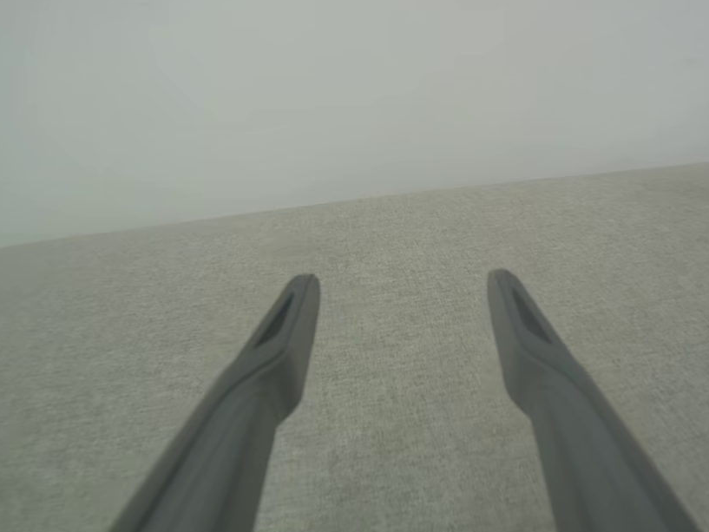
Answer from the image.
So how far away from us is the pale wall at x=391, y=85 in this picture? Answer in centimetres. Round it.
Answer:
It's about 50 cm away.
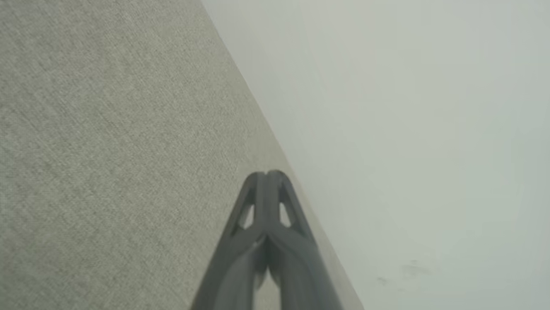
So how far away from us is the spot at x=375, y=199 in this picture? Answer in centimetres. Round it.
Answer:
It's about 78 cm away.
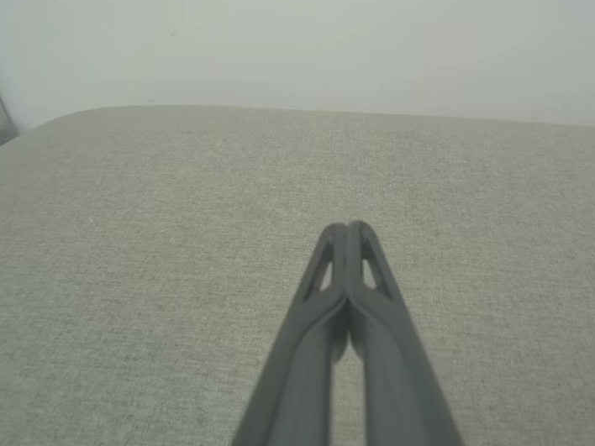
So how far away from us is the spot at x=582, y=191 in this picture? Answer in centimetres. Round it.
Answer:
It's about 30 cm away.
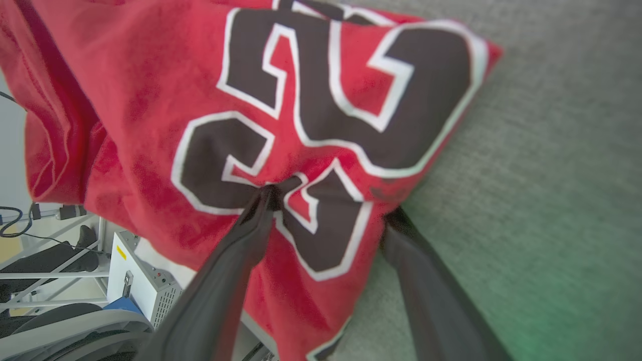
So how far away from us is the spot at x=479, y=331 in this picture? Answer in centimetres. Round it.
Answer:
It's about 5 cm away.
